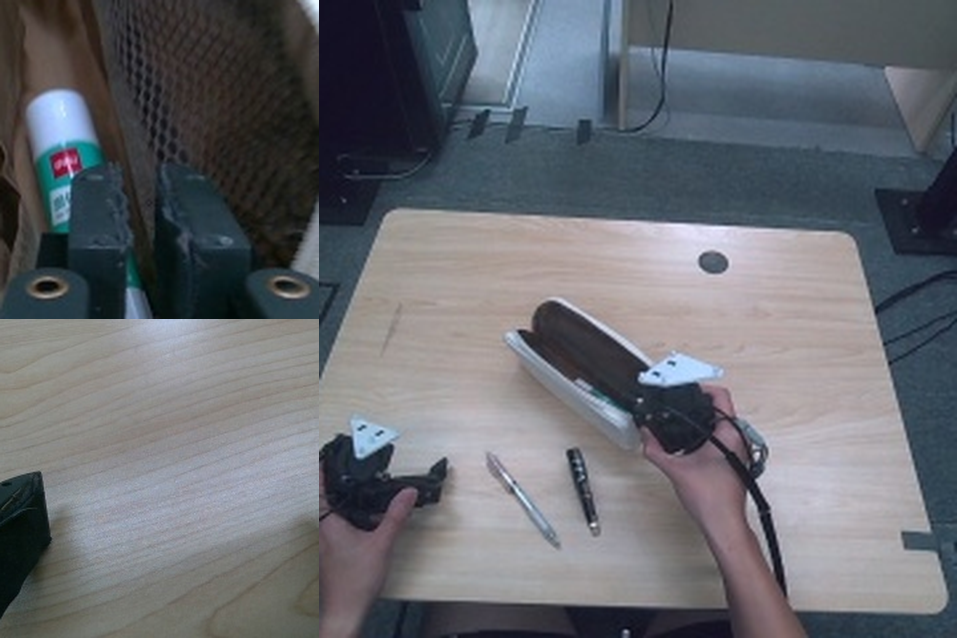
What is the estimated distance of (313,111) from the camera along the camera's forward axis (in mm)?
99

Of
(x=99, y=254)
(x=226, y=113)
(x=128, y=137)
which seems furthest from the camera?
(x=128, y=137)

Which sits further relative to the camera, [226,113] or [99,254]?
[226,113]

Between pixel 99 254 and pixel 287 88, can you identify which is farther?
pixel 287 88

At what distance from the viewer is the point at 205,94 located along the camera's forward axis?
0.459ft

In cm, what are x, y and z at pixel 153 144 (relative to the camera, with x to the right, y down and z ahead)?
(-0.2, -0.4, 15.0)

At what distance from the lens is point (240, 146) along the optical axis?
0.396ft

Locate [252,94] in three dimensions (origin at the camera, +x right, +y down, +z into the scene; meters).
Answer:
(0.021, -0.015, 0.125)

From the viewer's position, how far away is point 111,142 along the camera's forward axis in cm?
20.1

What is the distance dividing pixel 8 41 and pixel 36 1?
5.3 cm

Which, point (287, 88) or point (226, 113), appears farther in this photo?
point (226, 113)

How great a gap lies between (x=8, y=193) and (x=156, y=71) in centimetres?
6.1

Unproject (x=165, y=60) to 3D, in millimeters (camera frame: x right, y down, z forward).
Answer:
(1, -29, 152)

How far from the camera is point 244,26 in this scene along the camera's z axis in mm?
133

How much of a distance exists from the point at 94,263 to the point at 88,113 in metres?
0.127

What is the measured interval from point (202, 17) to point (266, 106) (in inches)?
1.46

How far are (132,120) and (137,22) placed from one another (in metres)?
0.031

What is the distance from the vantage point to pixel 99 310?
76mm

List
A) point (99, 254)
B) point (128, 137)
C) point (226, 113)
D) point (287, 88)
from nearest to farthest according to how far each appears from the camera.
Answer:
point (99, 254), point (287, 88), point (226, 113), point (128, 137)

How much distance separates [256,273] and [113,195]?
0.094 ft

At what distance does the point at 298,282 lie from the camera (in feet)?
0.251

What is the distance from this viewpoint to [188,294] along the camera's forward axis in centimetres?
7.7

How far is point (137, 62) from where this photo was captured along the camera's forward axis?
160 millimetres
